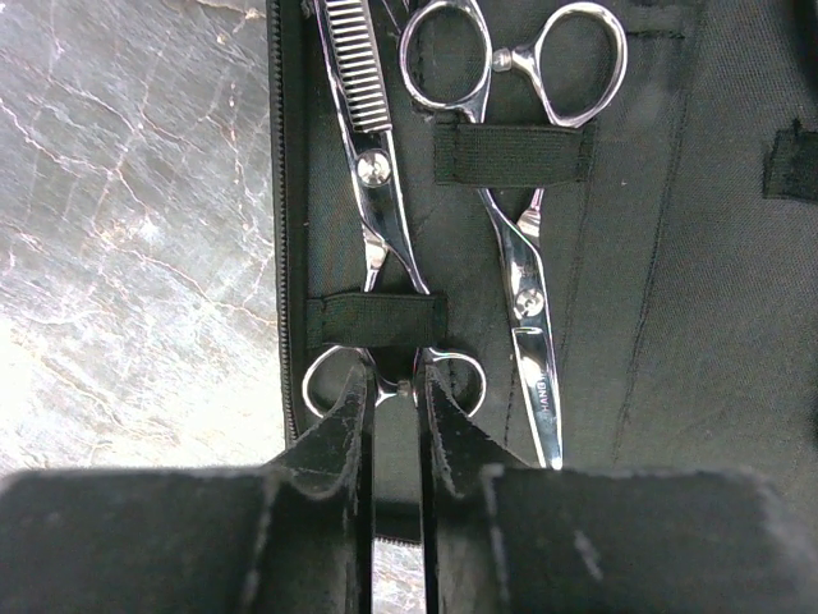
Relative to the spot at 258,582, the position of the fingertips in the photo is higher.
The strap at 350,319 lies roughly 0.9 in from the fingertips.
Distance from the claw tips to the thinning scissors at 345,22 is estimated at 3.7 in.
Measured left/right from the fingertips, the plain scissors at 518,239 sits 1.3 in to the right.
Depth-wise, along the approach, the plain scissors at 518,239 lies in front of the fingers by 0.9 in.
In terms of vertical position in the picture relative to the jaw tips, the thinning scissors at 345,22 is further up.
